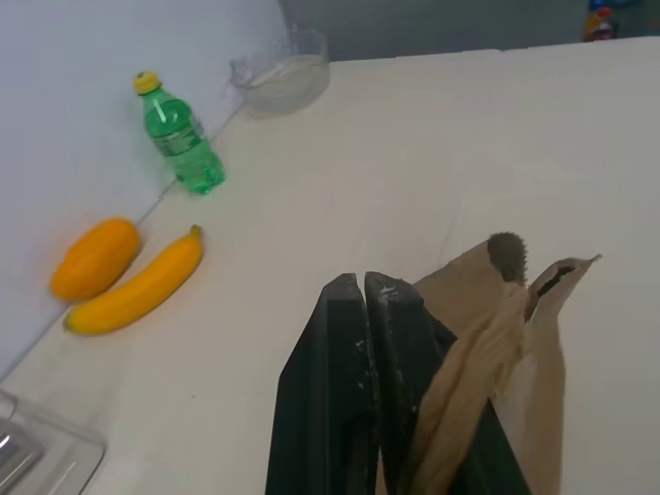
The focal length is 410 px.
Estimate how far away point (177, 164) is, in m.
0.514
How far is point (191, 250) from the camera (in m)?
0.442
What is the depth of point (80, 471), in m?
0.330
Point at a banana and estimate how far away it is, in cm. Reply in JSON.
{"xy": [127, 303], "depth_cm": 41.3}
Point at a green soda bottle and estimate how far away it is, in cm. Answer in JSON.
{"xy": [175, 131], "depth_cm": 48.1}
